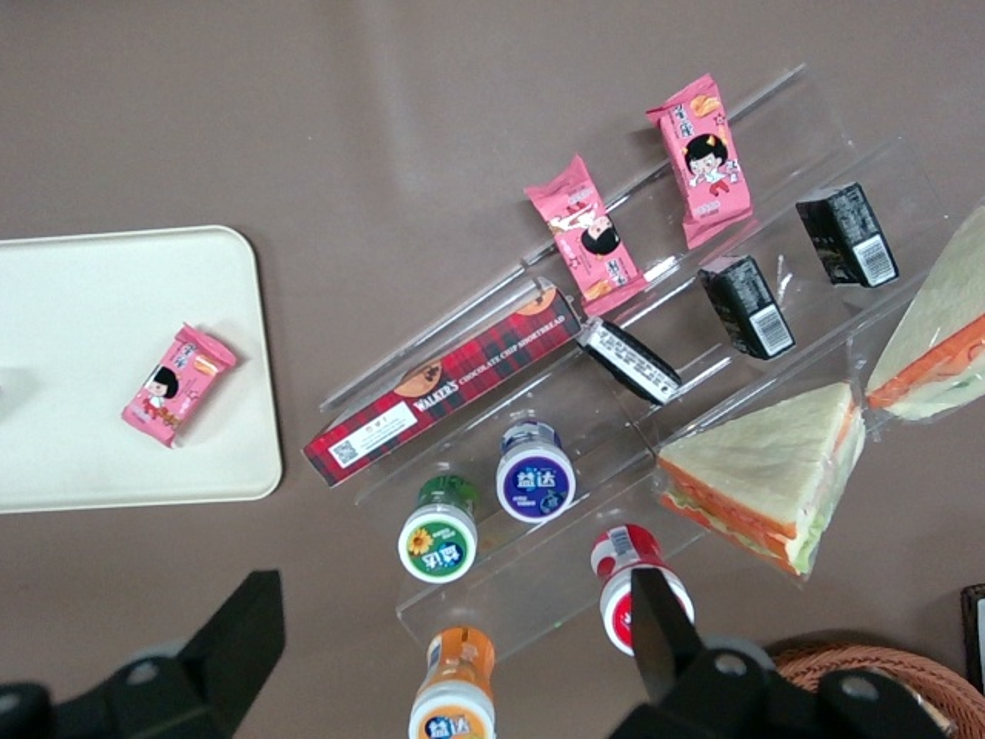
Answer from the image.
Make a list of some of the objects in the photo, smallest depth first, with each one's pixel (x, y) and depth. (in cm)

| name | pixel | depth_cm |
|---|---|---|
| wrapped sandwich | [771, 481] | 34.6 |
| wrapped sandwich | [933, 362] | 36.8 |
| small black box | [842, 225] | 40.1 |
| small black box | [736, 288] | 40.8 |
| red plaid cookie box | [433, 391] | 45.7 |
| pink snack packet | [693, 123] | 46.4 |
| pink snack packet | [590, 244] | 48.0 |
| pink snack packet | [176, 387] | 53.6 |
| clear plastic display rack | [464, 421] | 55.2 |
| brown wicker basket | [939, 685] | 56.1 |
| white tray | [85, 319] | 56.4 |

